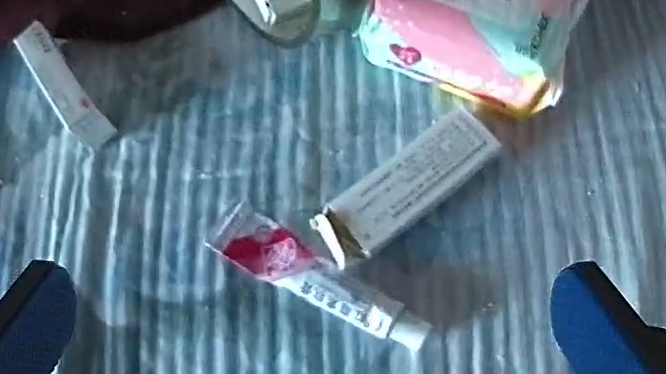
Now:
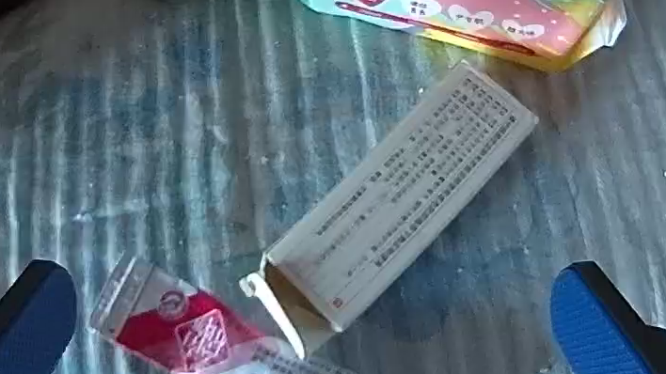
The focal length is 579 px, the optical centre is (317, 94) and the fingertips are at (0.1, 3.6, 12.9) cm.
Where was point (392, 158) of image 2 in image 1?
[409, 157]
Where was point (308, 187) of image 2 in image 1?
[356, 171]
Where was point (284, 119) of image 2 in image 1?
[346, 129]
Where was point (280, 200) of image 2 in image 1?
[337, 178]
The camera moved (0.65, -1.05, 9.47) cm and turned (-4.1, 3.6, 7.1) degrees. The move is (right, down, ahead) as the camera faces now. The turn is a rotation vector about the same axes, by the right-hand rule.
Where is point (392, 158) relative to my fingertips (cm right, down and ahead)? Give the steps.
Same point in image 1: (409, 157)
Lens distortion: small
With the camera's turn undone = (409, 157) rotated by (4.1, -3.6, -7.1) degrees = (376, 106)
Parallax in y = 106 - 158 = -52 px
Pixels from centre = 106 - 94 = 12 px
Depth = (focal length * move down - pixels from centre * move ahead) / parallax = (579 * (-1.05) - 12 * 9.47) / (-52) = (-607.95 - 113.64) / (-52) = -721.59 / (-52) = 13.9 cm
Right of the camera = (x - centre x) * depth / focal length = (392 - 317) * 13.9 / 579 = 1.8 cm
Down from the camera = (y - centre y) * depth / focal length = (158 - 94) * 13.9 / 579 = 1.5 cm
Offset = (right, down, depth) - fingertips = (1.8, 1.5, 13.9) - (0.1, 3.6, 12.9) = (1.7, -2.1, 1.0) cm
Would the fingertips close on that exact spot? maybe
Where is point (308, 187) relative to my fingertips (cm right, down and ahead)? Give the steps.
Same point in image 1: (356, 171)
Lens distortion: small
With the camera's turn undone = (356, 171) rotated by (4.1, -3.6, -7.1) degrees = (326, 126)
Parallax in y = 126 - 187 = -61 px
Pixels from centre = 126 - 94 = 32 px
Depth = (focal length * move down - pixels from centre * move ahead) / parallax = (579 * (-1.05) - 32 * 9.47) / (-61) = (-607.95 - 303.04) / (-61) = -910.99 / (-61) = 14.9 cm
Right of the camera = (x - centre x) * depth / focal length = (308 - 317) * 14.9 / 579 = -0.2 cm
Down from the camera = (y - centre y) * depth / focal length = (187 - 94) * 14.9 / 579 = 2.4 cm
Offset = (right, down, depth) - fingertips = (-0.2, 2.4, 14.9) - (0.1, 3.6, 12.9) = (-0.3, -1.2, 2.0) cm
Would the fingertips close on that exact spot? no
